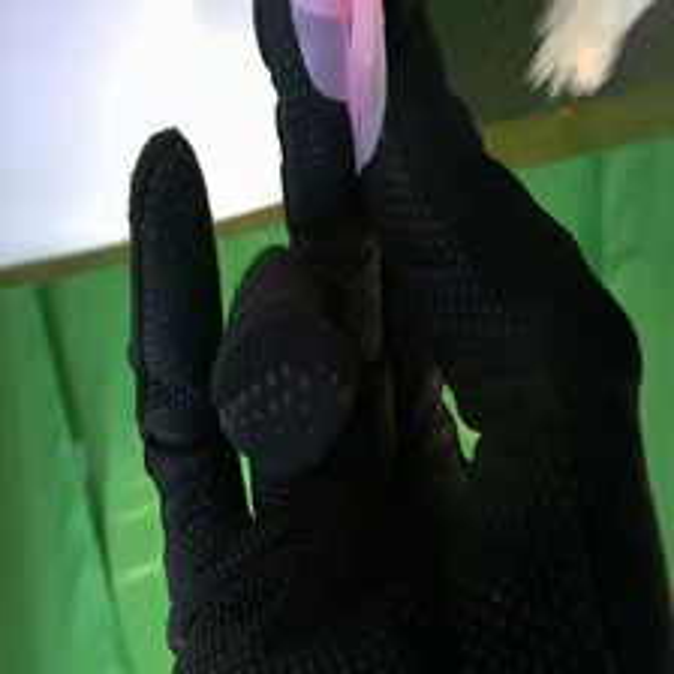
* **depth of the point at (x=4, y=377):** 0.68 meters
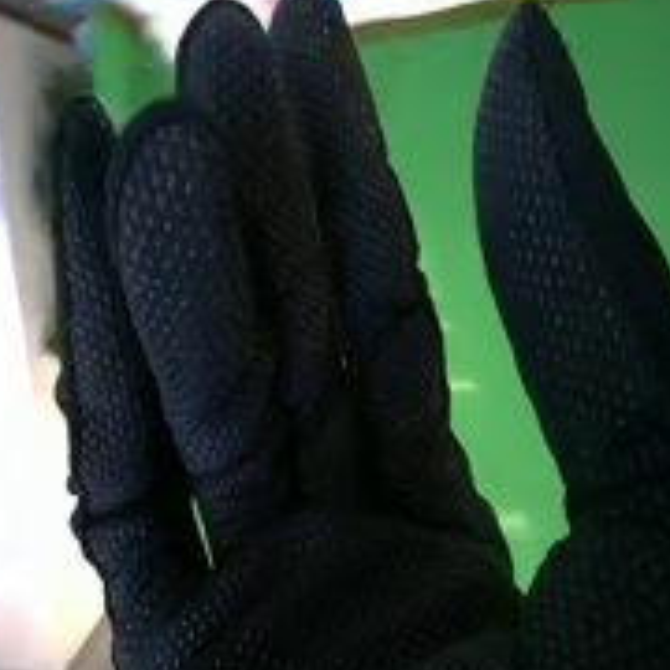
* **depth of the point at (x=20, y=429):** 2.30 meters
